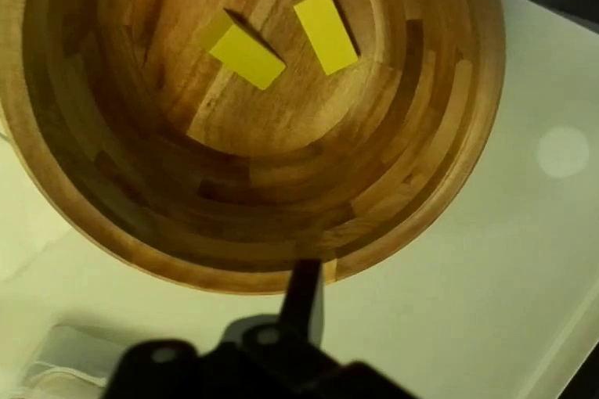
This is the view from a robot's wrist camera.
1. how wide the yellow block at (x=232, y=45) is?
Approx. 3.0 centimetres
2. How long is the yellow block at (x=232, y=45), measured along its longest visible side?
Approx. 6.3 centimetres
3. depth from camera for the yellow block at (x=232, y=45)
Approx. 42.8 centimetres
